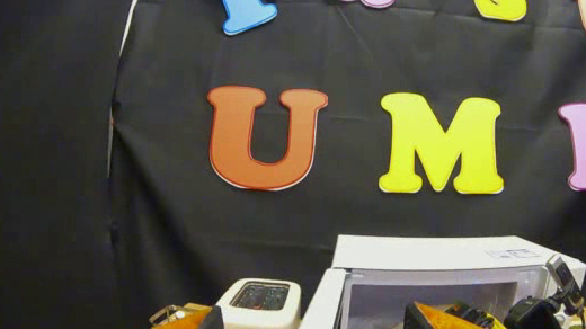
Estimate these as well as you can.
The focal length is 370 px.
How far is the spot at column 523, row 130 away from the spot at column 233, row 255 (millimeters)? Just about 834 mm.
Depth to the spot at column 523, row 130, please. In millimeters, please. It's about 810 mm away.
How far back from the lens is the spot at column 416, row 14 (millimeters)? Looks like 886 mm.
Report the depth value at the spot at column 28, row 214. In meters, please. Roughly 0.641 m from the viewpoint.
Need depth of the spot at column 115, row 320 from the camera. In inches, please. That's 32.8 in.
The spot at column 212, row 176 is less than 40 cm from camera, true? Nope
